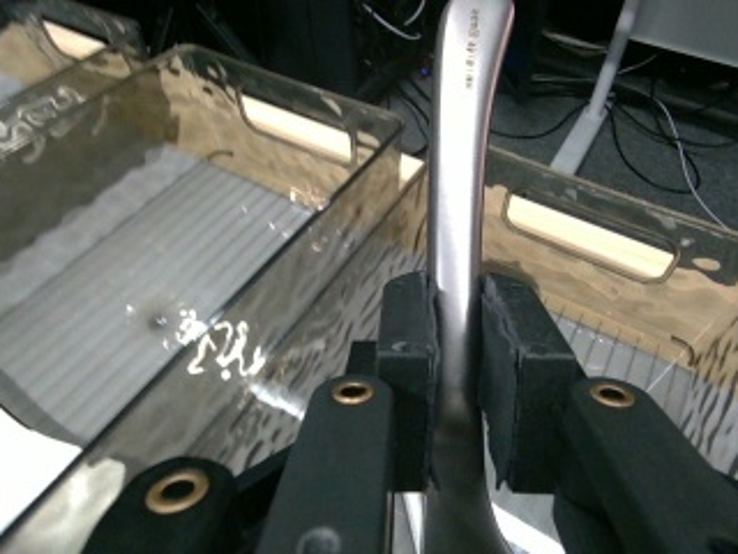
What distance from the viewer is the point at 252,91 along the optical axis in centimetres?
29.4

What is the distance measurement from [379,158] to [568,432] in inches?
7.33

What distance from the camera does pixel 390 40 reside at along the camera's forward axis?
1431mm

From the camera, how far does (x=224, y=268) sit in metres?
0.290

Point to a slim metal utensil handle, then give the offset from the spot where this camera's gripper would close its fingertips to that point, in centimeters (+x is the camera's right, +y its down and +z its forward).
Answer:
(462, 208), offset (0.2, -2.0, -1.3)

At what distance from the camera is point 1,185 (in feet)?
0.897

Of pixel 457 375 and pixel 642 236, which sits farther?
pixel 642 236

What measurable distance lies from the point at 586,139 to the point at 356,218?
4.419ft

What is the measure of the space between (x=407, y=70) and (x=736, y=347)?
1.524 m

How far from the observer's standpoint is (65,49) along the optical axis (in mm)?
374

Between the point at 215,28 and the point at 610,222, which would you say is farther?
the point at 215,28

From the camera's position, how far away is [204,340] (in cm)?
17.9

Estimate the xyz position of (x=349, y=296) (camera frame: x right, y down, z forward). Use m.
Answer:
(-0.008, 0.008, 0.212)

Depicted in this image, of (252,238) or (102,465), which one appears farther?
(252,238)

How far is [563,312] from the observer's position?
26.2 cm

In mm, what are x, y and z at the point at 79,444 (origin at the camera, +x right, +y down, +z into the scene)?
(-127, 74, 229)

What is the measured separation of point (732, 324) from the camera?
8.41 inches

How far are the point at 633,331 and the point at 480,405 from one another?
0.196 m
